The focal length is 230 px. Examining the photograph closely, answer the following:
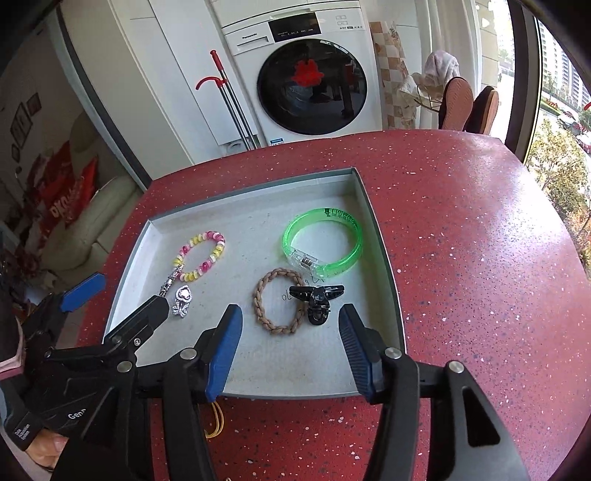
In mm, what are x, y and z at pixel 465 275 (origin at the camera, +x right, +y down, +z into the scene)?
(161, 20, 161)

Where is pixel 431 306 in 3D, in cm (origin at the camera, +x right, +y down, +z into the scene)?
(11.8, 4.5, 15.8)

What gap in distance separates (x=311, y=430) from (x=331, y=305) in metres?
0.10

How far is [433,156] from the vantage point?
0.850 ft

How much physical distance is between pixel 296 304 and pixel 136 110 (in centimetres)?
97.1

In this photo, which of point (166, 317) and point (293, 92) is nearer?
point (166, 317)

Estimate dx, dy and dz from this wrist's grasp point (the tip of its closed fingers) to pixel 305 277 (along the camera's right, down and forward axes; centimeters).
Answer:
(1.3, -1.5, 7.2)

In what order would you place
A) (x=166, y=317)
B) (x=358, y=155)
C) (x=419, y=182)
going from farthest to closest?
(x=358, y=155) > (x=419, y=182) > (x=166, y=317)

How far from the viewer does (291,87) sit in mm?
821

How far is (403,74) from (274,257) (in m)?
1.13

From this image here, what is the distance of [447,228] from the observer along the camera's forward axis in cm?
19.3

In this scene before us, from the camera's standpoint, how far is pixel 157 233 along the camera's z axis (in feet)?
0.98

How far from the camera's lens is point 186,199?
353mm

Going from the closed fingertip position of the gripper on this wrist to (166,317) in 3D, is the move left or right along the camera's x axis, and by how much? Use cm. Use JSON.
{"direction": "left", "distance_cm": 8.5}

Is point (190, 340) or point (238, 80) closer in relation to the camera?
point (190, 340)

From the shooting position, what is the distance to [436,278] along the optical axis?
0.17m

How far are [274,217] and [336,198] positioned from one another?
0.07 meters

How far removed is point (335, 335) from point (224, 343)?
0.340 ft

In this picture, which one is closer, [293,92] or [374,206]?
[374,206]

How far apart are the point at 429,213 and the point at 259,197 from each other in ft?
0.63

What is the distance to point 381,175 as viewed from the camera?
260mm

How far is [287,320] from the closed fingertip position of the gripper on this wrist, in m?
0.06

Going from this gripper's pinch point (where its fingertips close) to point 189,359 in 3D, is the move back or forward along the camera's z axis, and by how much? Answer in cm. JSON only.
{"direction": "back", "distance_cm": 5.8}

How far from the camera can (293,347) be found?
168mm

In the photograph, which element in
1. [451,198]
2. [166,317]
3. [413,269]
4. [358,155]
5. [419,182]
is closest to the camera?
[166,317]

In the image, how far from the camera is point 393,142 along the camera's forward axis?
299 mm

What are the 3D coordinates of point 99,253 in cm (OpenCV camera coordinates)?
(-83.6, 0.2, 74.6)
